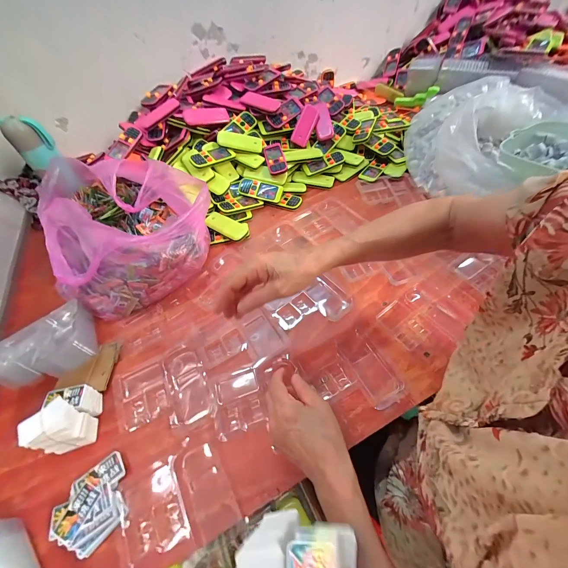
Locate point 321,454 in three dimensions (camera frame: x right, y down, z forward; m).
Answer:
(0.037, 0.166, 0.260)

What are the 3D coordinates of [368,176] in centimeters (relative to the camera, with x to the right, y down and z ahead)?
(21.3, -27.2, 67.2)

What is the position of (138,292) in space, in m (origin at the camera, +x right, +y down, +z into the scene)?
(-0.254, 0.015, 0.466)

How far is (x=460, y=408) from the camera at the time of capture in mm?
262

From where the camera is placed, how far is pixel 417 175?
2.114ft

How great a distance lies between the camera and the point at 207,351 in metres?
0.430

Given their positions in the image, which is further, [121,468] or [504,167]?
[504,167]

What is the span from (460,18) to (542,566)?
4.439 feet

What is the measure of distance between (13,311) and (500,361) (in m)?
0.749

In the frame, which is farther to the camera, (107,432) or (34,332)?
(34,332)

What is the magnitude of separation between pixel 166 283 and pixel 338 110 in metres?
0.632

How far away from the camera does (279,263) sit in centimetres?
28.9

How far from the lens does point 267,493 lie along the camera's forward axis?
0.319 metres

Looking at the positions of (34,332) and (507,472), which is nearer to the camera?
(507,472)

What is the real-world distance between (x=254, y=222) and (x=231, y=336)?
0.920ft

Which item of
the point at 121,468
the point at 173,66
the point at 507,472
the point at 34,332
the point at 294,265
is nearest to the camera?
the point at 507,472

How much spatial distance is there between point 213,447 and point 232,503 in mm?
66

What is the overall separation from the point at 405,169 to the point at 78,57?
2.906 ft

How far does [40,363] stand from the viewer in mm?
362

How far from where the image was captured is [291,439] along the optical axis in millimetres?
271

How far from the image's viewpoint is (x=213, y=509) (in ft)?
1.038

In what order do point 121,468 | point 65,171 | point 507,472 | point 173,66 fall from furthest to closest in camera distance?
1. point 173,66
2. point 65,171
3. point 121,468
4. point 507,472

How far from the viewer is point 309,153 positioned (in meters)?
0.672
